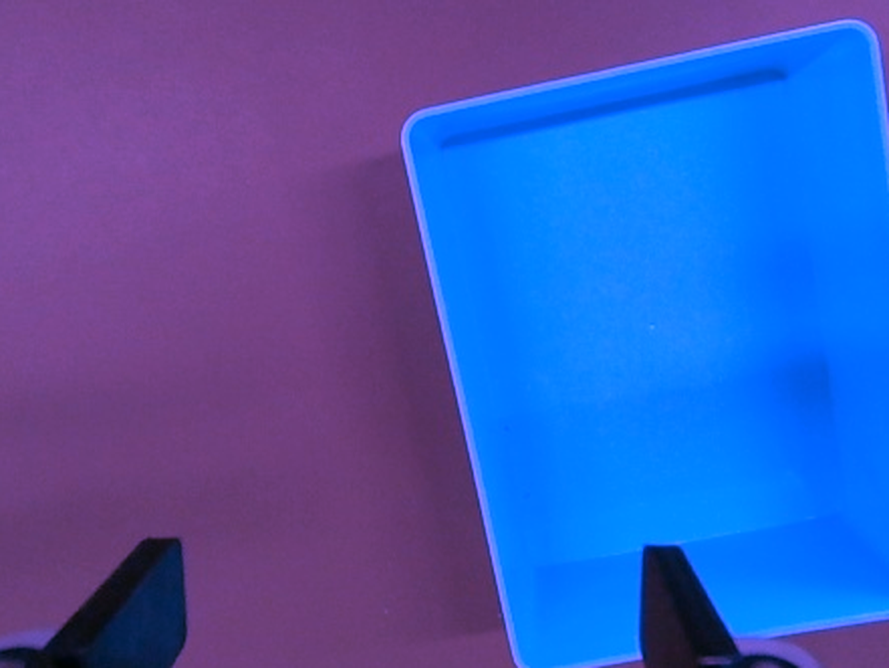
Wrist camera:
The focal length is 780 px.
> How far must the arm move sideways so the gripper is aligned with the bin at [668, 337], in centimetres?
14.3 cm to the right.
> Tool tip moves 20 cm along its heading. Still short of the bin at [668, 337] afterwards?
Yes.
